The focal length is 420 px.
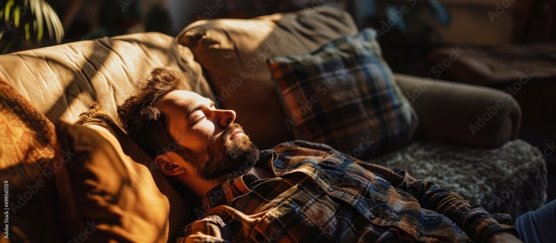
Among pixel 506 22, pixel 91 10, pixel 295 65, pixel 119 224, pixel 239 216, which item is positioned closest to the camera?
pixel 119 224

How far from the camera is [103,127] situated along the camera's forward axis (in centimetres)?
105

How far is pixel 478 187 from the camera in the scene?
1548mm

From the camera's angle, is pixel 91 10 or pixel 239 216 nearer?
pixel 239 216

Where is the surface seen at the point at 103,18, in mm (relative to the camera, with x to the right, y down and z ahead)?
(-1318, -782, 3193)

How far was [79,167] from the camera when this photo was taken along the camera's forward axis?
2.80 ft

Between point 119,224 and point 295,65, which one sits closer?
point 119,224

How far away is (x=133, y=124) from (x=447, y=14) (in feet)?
11.4

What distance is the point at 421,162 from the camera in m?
1.74

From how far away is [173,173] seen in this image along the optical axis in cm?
116

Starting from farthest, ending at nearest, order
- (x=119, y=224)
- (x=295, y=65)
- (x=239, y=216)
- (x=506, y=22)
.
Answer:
(x=506, y=22), (x=295, y=65), (x=239, y=216), (x=119, y=224)

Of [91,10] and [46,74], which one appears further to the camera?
[91,10]

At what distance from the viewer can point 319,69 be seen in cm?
174

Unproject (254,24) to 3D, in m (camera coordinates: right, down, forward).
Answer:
(-0.10, -0.42, 1.85)

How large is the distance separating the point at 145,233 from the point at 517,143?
1.65 metres

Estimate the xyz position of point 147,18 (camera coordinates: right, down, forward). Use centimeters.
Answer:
(-103, -82, 333)

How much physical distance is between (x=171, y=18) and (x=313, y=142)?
227 cm

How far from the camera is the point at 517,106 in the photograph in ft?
6.00

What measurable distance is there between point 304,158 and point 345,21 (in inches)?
43.8

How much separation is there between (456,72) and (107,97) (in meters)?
2.13

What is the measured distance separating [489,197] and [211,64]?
115 cm

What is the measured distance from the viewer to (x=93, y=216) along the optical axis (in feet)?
2.80

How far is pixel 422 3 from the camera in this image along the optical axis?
12.6 ft
